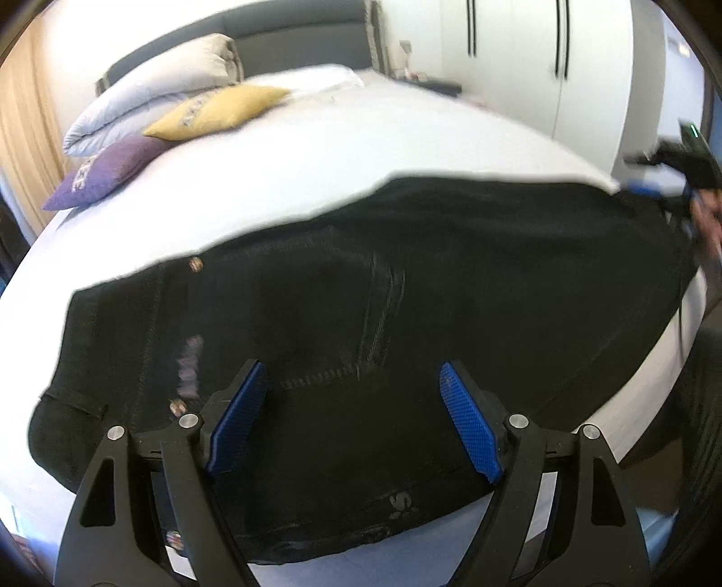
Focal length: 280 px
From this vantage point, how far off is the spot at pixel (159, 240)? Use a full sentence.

The distance between the lens and the spot at pixel (159, 240) is 32.4 cm.

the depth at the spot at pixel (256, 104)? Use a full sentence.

The spot at pixel (256, 104) has a depth from the camera of 71.0 cm.

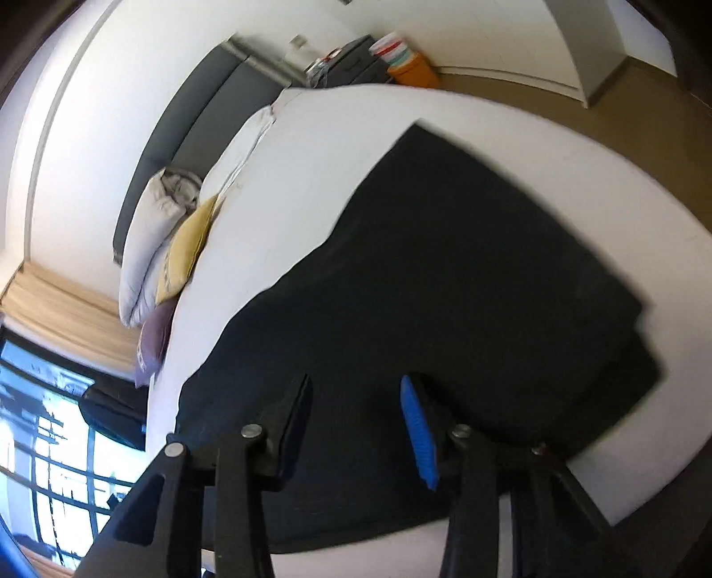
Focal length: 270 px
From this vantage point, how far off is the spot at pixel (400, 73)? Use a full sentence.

The distance between the lens and the spot at pixel (400, 73) is 116.2 cm.

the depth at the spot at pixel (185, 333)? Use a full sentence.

The spot at pixel (185, 333) has a depth from the camera of 67.1 cm.

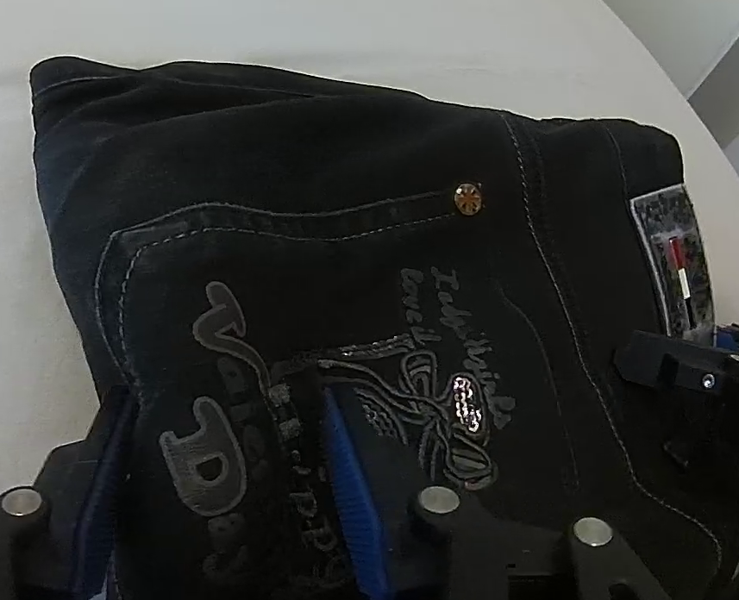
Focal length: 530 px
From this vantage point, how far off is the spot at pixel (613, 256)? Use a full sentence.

The distance between the lens and the spot at pixel (613, 256) is 20.1 cm.

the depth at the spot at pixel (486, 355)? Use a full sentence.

The spot at pixel (486, 355) has a depth from the camera of 15.6 cm.

